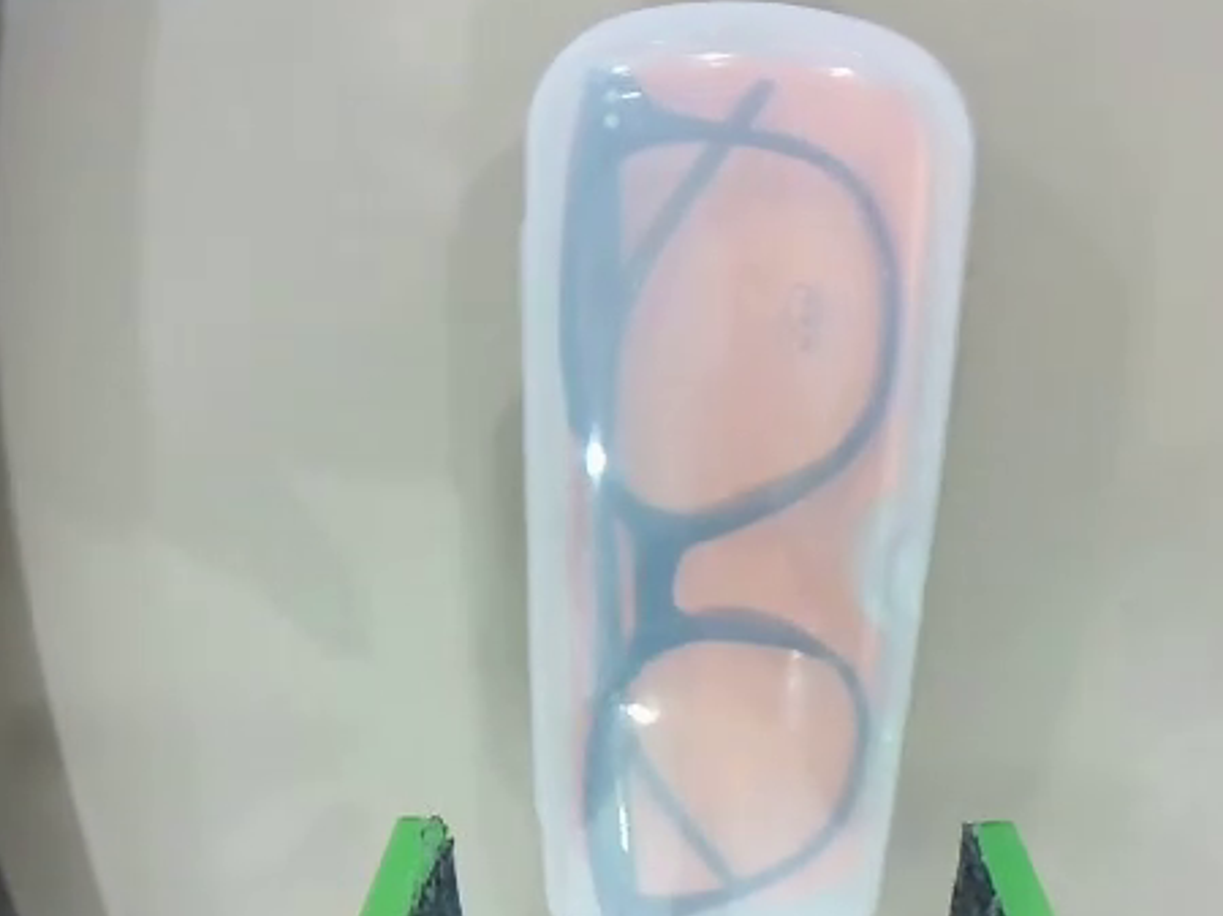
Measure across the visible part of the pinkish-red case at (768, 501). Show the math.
True span ≈ 6.8 cm
Edges: (525, 494), (932, 507)
Span in the image = √((932 - 525)² + (507 - 494)²) = 407 px
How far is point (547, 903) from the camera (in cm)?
20.5
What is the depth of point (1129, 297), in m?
0.152
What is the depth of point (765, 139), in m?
0.129
